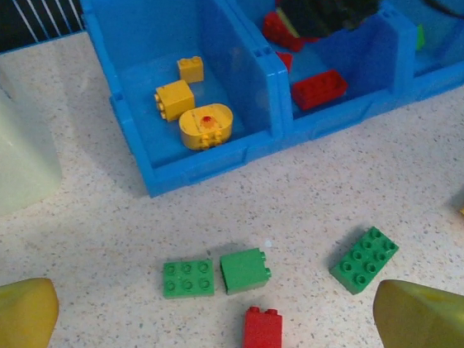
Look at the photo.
Q1. Scrolling through this picture from its lower end, which of the red brick at (262, 335) or the green block at (244, 269) do you come across first?
A1. the red brick

Q2. Do you agree or disagree: the gripper isn't to the right of the red brick at (262, 335) in the wrist camera image.
A2. agree

Q3. To avoid crossing, the arm entering from the image's left edge should take which object, the flat green brick at (187, 278) or the red brick at (262, 335)?
A3. the flat green brick

Q4. Suppose the photo is turned upside down. Does the red brick at (262, 335) end up nearer the top than the flat green brick at (187, 278)?
A4. yes

